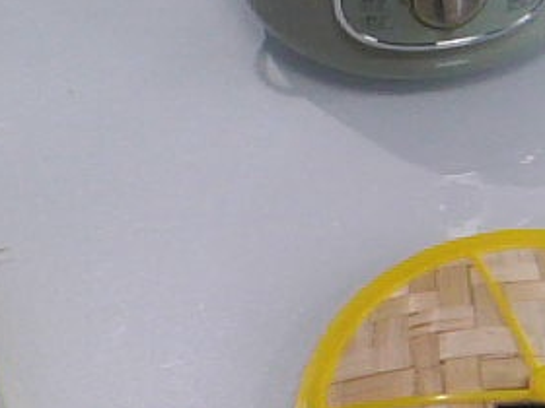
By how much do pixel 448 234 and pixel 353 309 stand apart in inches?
3.16

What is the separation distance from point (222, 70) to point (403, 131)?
13.3 centimetres

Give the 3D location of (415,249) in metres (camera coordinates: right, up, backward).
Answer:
(0.076, -0.024, -0.504)

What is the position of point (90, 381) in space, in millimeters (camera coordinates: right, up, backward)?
(-90, -88, -480)

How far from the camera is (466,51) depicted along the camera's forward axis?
538 millimetres

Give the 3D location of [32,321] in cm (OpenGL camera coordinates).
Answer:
(-12.6, -6.2, -51.1)

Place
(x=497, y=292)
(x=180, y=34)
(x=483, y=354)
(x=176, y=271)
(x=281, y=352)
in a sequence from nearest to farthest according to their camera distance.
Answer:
(x=483, y=354) < (x=497, y=292) < (x=281, y=352) < (x=176, y=271) < (x=180, y=34)

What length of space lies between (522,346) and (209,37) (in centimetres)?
33.2

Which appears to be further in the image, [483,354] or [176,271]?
[176,271]

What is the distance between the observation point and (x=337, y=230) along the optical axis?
521 mm

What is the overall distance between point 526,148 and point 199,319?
0.209 m

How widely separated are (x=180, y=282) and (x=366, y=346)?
0.121m

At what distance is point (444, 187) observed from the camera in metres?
0.529

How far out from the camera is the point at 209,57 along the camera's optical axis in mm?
637

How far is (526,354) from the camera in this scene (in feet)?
1.340

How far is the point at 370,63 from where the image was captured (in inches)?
21.81

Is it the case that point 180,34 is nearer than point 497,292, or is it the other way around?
point 497,292

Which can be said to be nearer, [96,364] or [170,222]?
[96,364]

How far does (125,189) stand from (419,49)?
0.188m

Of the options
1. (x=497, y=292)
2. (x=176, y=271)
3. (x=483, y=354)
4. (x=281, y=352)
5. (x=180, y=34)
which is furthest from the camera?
(x=180, y=34)

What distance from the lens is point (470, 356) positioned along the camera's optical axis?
1.363 feet

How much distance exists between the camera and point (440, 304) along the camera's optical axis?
1.462ft

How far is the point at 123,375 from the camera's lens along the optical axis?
1.573 ft
